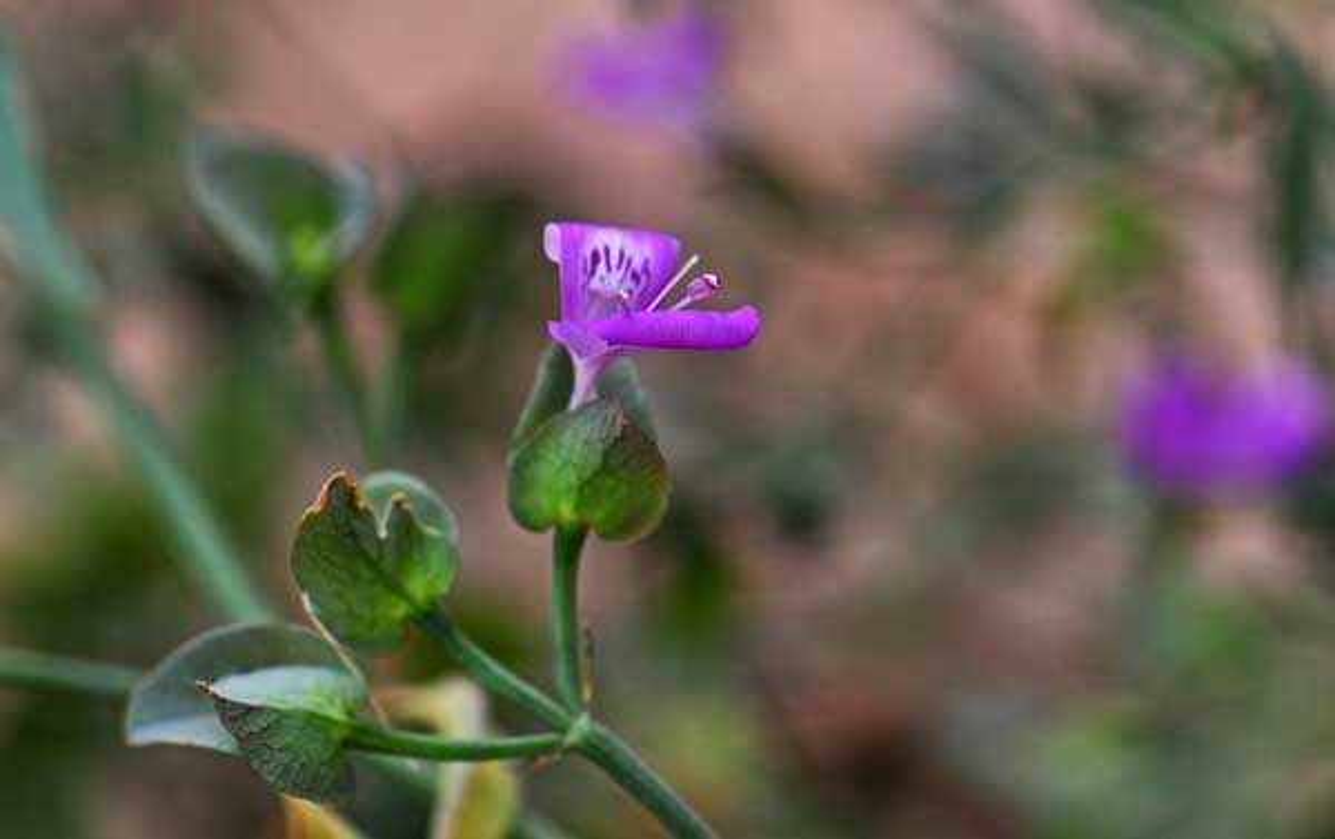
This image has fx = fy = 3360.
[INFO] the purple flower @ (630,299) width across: 1.3 cm
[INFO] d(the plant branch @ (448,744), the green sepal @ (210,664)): 1.9 cm
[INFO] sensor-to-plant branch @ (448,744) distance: 19.2 cm
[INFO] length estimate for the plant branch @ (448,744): 1.2 cm
